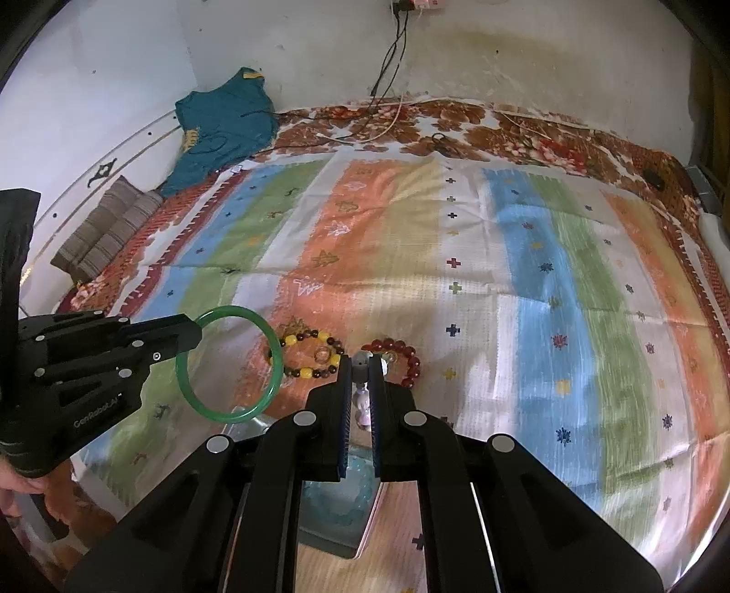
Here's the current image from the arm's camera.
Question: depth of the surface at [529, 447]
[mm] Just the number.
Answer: 214

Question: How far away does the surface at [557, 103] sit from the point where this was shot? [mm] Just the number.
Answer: 591

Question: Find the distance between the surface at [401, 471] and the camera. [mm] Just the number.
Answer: 65

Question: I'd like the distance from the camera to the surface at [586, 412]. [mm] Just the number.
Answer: 220

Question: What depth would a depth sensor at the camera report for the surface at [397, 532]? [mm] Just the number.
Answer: 178

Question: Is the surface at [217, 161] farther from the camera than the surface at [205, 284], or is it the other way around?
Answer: surface at [217, 161]

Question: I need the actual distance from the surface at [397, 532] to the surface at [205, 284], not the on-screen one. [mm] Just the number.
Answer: 428

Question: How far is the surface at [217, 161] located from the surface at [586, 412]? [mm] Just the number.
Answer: 1041

